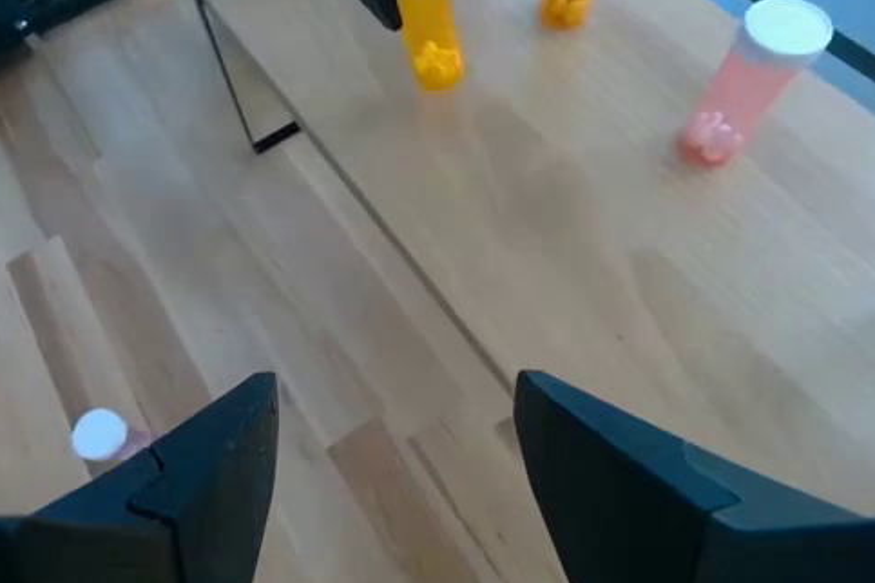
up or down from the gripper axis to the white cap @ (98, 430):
down
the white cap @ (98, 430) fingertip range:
0.255 m
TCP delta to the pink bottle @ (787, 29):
right by 0.131 m, up by 0.070 m, forward by 0.112 m
